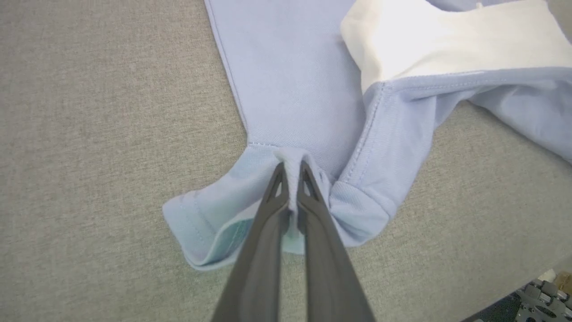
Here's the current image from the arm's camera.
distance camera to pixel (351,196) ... 4.5 in
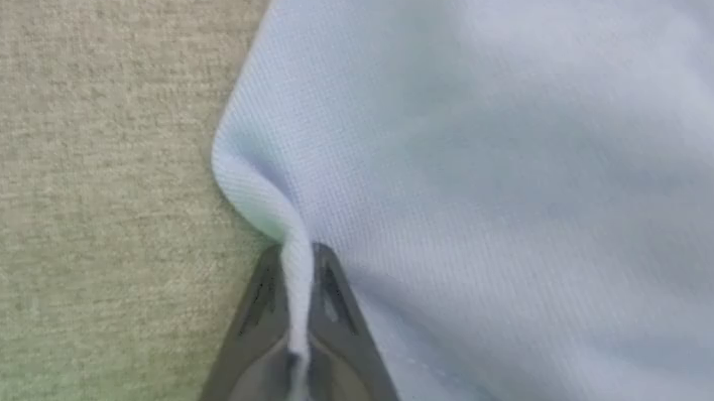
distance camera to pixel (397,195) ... 4.1 in
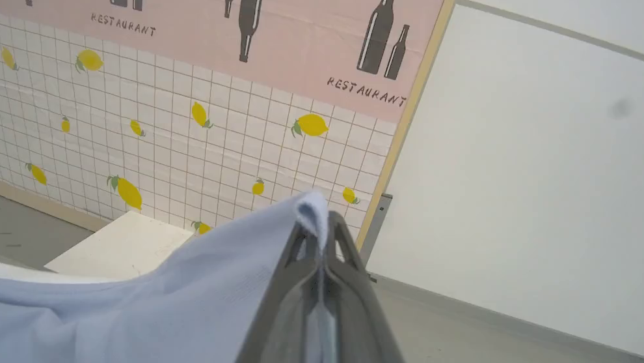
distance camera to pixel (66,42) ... 30.3 in
